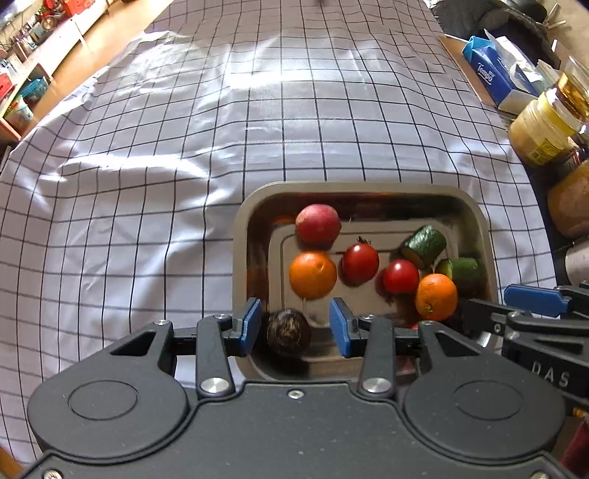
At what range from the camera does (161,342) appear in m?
0.077

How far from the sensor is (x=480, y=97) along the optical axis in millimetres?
346

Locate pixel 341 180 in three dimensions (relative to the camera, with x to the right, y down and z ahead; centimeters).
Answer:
(4.5, -6.1, 27.3)

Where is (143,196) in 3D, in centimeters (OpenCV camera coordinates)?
(-17.9, -5.1, 28.0)

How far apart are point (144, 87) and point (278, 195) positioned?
0.317 metres

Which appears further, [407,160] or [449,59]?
[449,59]

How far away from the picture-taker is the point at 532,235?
277 mm

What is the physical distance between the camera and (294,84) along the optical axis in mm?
320

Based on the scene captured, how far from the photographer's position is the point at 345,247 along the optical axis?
0.878 ft

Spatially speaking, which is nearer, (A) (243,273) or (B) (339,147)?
(A) (243,273)

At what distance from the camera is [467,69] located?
37.3cm

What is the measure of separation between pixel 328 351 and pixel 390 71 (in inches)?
15.13

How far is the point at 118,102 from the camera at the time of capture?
331mm

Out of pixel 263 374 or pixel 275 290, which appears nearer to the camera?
pixel 263 374

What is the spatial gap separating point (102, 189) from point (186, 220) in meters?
0.142

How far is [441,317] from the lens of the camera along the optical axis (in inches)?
8.66

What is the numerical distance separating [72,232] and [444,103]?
21.88 inches

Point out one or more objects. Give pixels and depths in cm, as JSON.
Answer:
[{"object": "dark round fruit", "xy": [288, 332], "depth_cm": 21.8}, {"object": "blue tissue box", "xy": [493, 70], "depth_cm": 31.7}, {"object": "checked cloth", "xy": [184, 147], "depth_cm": 30.0}, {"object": "metal tray", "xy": [479, 228], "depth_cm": 24.5}, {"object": "pink-red fruit", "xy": [317, 224], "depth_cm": 23.7}]
